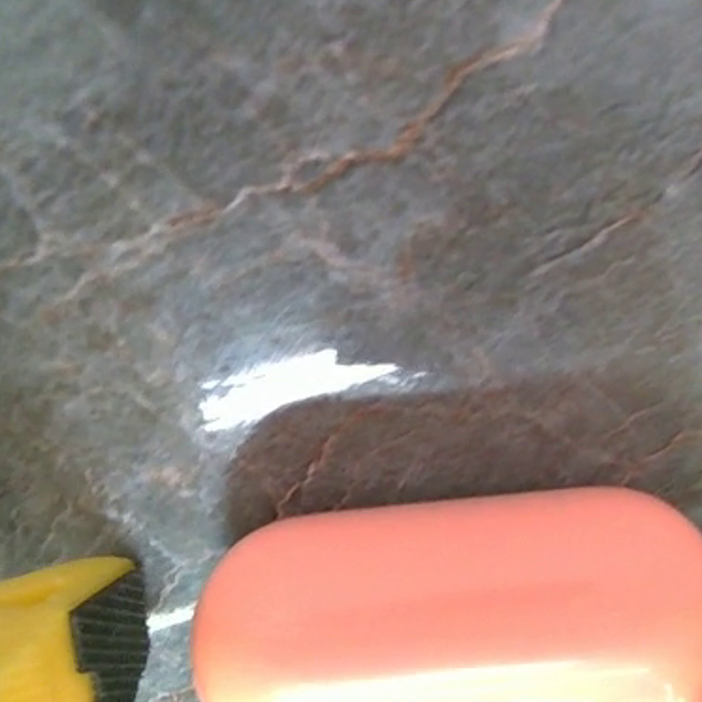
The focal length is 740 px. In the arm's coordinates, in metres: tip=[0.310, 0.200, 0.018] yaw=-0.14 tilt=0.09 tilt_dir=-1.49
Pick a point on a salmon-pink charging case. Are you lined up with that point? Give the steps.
Salmon-pink charging case: at (510, 633)
Spot straight below the gripper: (426, 592)
Error right in the picture ≈ 0.008 m
Error up in the picture ≈ 0.013 m, after correcting for the viewing angle (in raw pixels, the point is below the landing spot)
Picture right, in the arm's axes = (cos(yaw), sin(yaw)) = (cos(-0.14), sin(-0.14)) = (0.990, -0.140)
Picture up, in the arm's axes = (-sin(yaw), cos(yaw)) = (0.140, 0.990)
Move = error right · picture right + error up · picture up = 0.008 · (0.990, -0.140) + 0.013 · (0.140, 0.990) = (0.010, 0.012) m
Goal = tip + move = (0.310, 0.200) + (0.010, 0.012) = (0.320, 0.212) m
Distance to move = √(0.010² + 0.012²) = 0.016 m
Lined up (within 0.02 m)? 0.016 < 0.02, so yes
